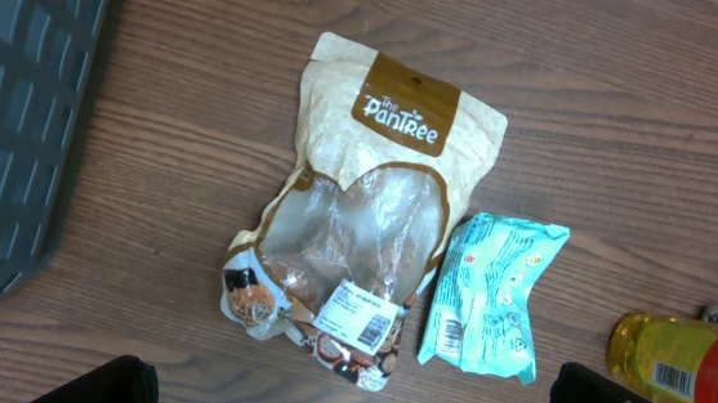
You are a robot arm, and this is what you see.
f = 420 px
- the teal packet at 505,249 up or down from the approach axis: down
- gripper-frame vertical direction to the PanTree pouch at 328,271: down
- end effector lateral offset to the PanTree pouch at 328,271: 1.4 cm left
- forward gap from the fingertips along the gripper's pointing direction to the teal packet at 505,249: 18.2 cm
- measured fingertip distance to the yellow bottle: 28.4 cm
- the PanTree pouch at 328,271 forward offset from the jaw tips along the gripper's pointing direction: 16.7 cm
